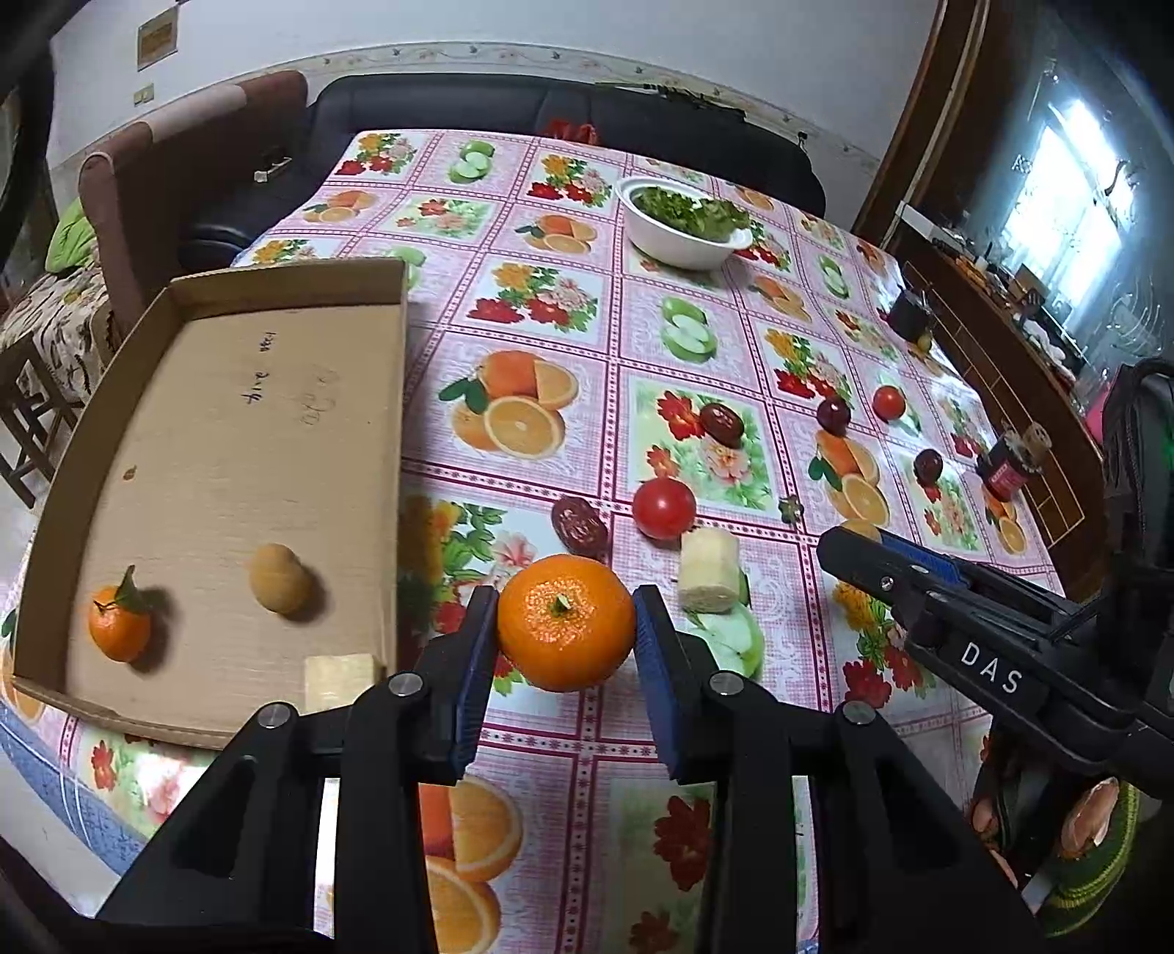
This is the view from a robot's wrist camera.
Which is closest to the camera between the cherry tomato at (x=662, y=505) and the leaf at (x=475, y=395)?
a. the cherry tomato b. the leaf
a. the cherry tomato
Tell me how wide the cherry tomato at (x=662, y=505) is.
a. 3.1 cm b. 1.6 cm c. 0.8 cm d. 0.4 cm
a. 3.1 cm
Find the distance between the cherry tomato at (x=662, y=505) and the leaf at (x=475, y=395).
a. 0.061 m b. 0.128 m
b. 0.128 m
